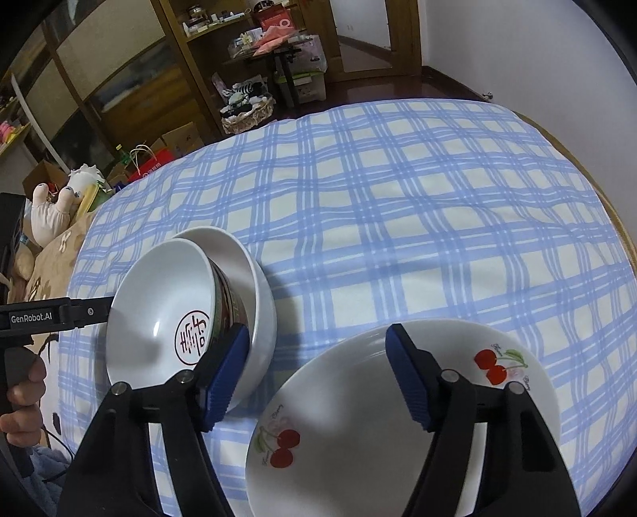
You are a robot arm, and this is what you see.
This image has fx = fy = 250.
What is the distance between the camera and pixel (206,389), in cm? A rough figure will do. Looks like 7 cm.
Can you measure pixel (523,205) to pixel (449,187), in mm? ~84 mm
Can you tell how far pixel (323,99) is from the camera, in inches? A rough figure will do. Maybe 52 in.
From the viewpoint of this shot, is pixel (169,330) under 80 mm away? Nope
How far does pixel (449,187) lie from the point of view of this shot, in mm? I'd estimate 205 mm.
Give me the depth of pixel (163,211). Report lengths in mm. Close to 287 mm.
